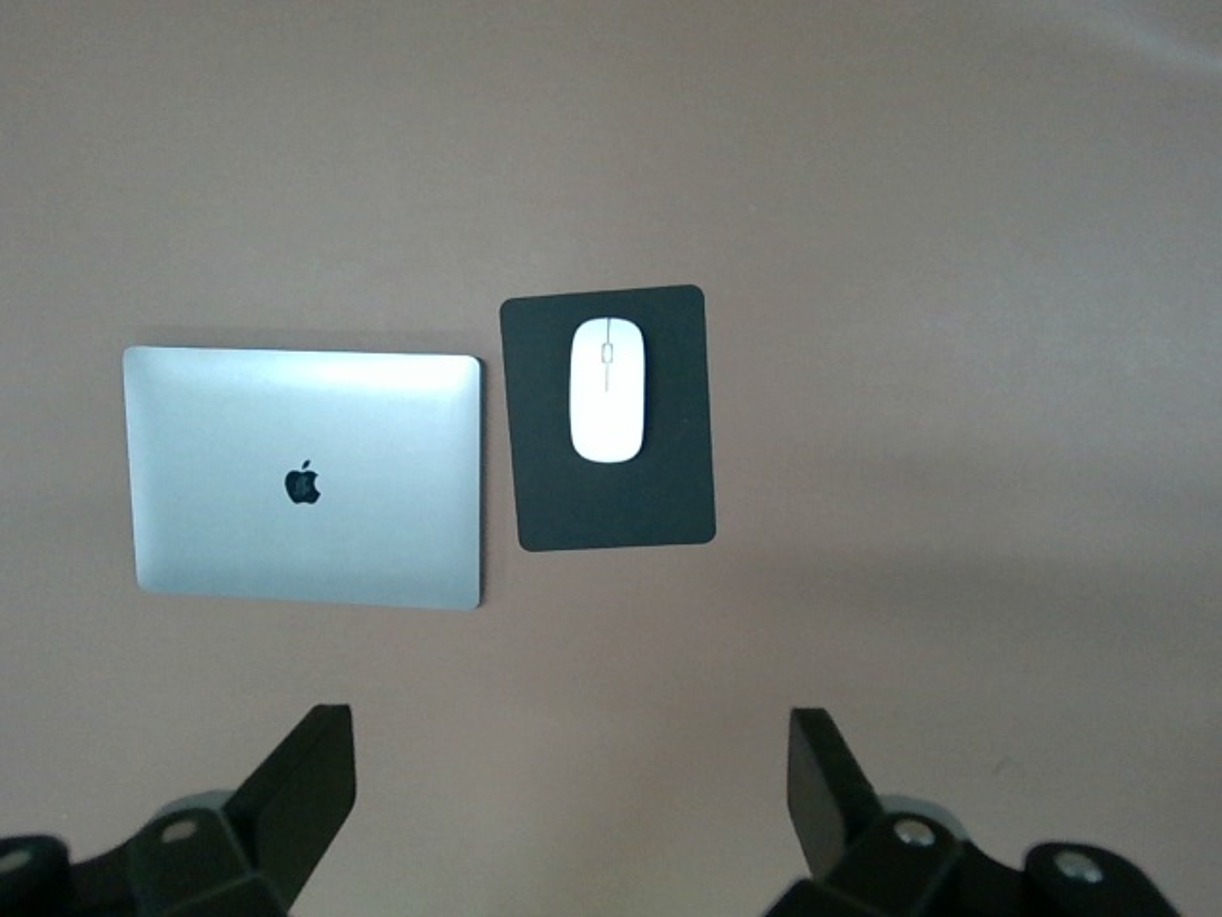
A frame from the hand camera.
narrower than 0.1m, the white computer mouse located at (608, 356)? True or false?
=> True
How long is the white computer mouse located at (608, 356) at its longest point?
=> 0.113m
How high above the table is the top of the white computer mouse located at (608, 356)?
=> 0.021m
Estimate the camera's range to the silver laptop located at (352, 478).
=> 0.617m
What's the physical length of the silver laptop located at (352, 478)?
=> 0.307m
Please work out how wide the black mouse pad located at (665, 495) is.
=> 0.163m
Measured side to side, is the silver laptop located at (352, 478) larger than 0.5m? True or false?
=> False
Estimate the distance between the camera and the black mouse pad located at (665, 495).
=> 0.612m
